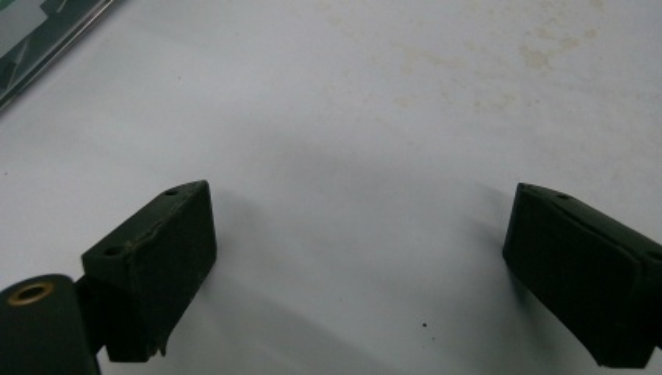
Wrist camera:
1. Is pixel (590, 255) less than 16cm from the camera? Yes or no?
Yes.
2. If you measured from the camera, would pixel (489, 282) or pixel (356, 119) be closer?
Pixel (489, 282).
3. What is the depth value of pixel (487, 311)?
Approx. 9.5cm.
4. Does pixel (333, 160) sit beyond the 5cm mark from the camera? Yes or no?
Yes.
5. Check whether the distance from the camera to pixel (406, 267) is below 20cm. Yes or no?
Yes.
